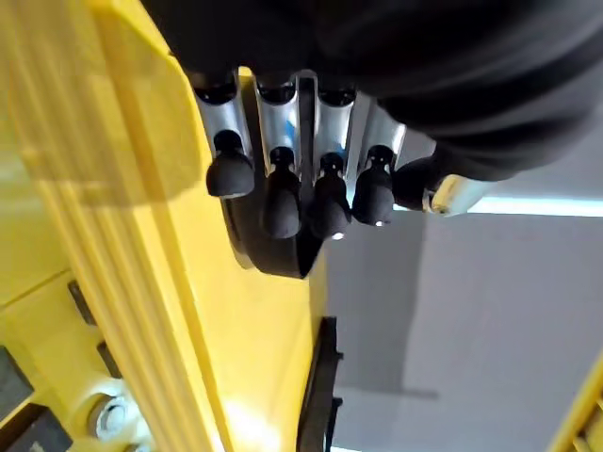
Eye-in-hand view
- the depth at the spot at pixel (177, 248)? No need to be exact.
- 16 centimetres
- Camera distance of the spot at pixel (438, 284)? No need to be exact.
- 90 centimetres
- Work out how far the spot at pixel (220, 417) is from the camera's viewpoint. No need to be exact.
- 22 centimetres
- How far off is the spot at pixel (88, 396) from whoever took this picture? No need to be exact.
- 58 centimetres
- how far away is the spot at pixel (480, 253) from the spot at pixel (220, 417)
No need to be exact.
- 83 centimetres
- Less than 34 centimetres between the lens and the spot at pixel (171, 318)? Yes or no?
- yes
